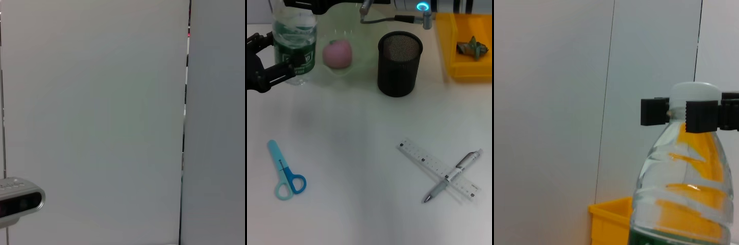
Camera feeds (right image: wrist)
For this image, determine the depth of pixel (523, 128). In inches, please. Answer in JSON.
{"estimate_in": 17.5}

For pixel (557, 150) and pixel (495, 36), whose distance to the camera is larger? Answer in JSON.
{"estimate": "pixel (557, 150)"}

I wonder if pixel (653, 49) is further away from the camera than pixel (541, 52). Answer in JSON.
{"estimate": true}

Next: pixel (735, 154) or pixel (530, 101), which is closer to the camera? Answer in JSON.
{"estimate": "pixel (530, 101)"}

